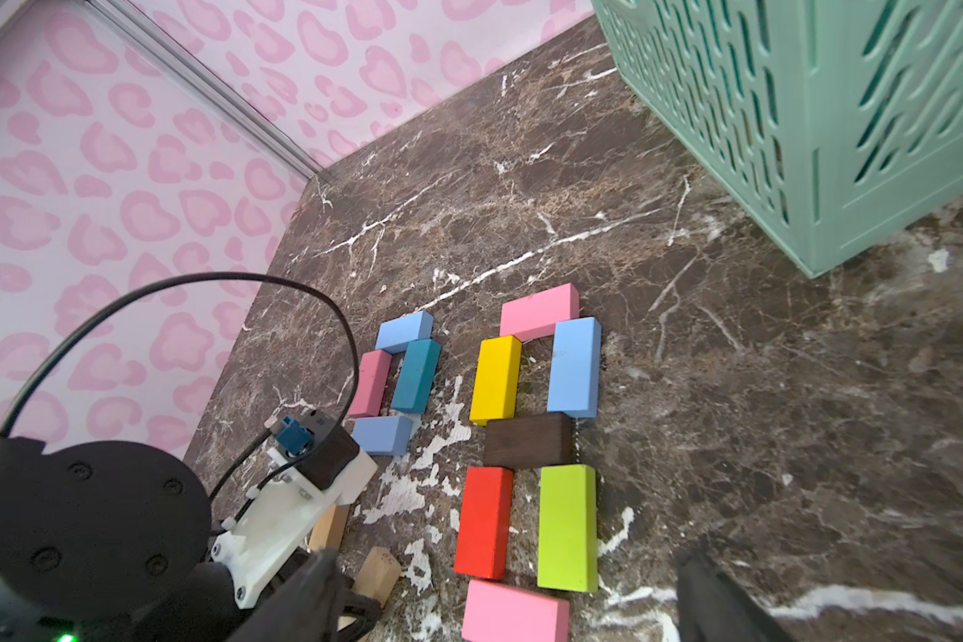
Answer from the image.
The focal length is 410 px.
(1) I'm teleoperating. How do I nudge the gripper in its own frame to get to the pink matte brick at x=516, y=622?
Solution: Looks like 0.005 metres right, 0.141 metres down and 0.074 metres forward.
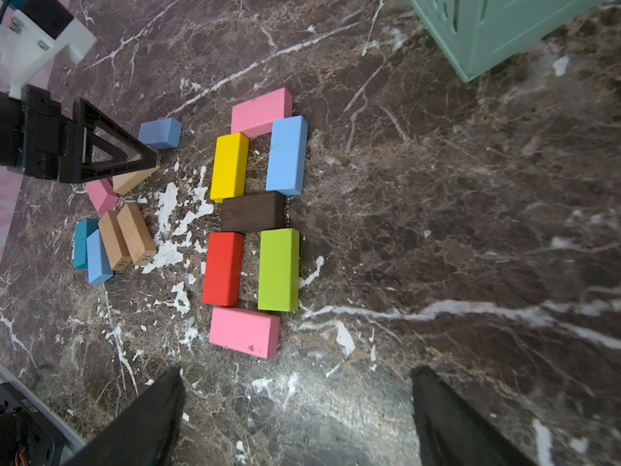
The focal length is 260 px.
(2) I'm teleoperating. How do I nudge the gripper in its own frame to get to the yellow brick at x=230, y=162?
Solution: Looks like 0.065 metres left, 0.033 metres up and 0.189 metres forward.
